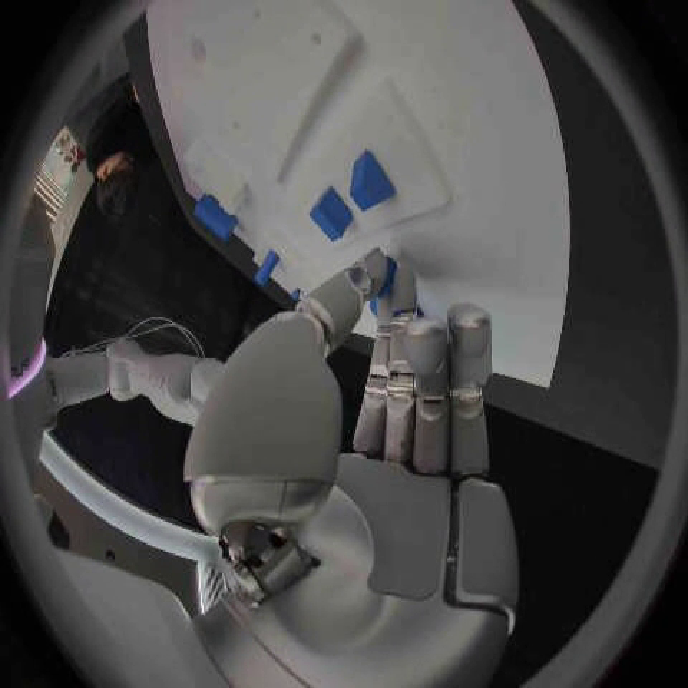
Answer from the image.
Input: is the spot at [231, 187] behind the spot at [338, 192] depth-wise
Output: yep
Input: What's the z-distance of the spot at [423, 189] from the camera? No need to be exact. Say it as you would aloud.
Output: seven centimetres
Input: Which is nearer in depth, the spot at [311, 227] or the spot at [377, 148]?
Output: the spot at [377, 148]
